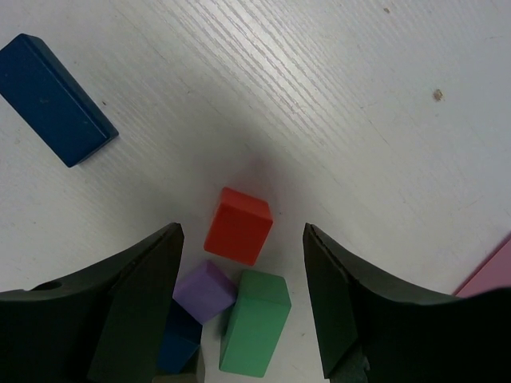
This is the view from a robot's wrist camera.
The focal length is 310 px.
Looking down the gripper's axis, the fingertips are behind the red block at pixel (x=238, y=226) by 1.0 centimetres.
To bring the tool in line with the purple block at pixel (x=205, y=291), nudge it left.
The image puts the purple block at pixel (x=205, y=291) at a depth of 19.4 centimetres.
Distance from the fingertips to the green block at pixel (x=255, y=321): 6.8 centimetres.
